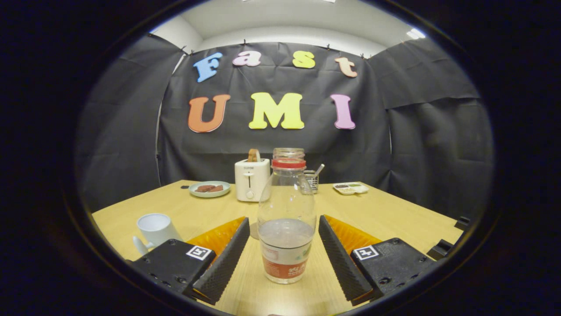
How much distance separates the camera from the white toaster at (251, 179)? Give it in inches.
About 18.0 inches.

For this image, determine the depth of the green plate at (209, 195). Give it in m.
About 0.480 metres.

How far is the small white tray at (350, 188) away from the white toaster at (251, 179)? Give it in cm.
About 43.0 centimetres.

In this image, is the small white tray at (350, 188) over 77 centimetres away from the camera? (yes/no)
No.

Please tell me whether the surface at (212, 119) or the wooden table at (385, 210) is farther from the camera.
The surface at (212, 119).

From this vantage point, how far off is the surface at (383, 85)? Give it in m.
About 0.815 metres.

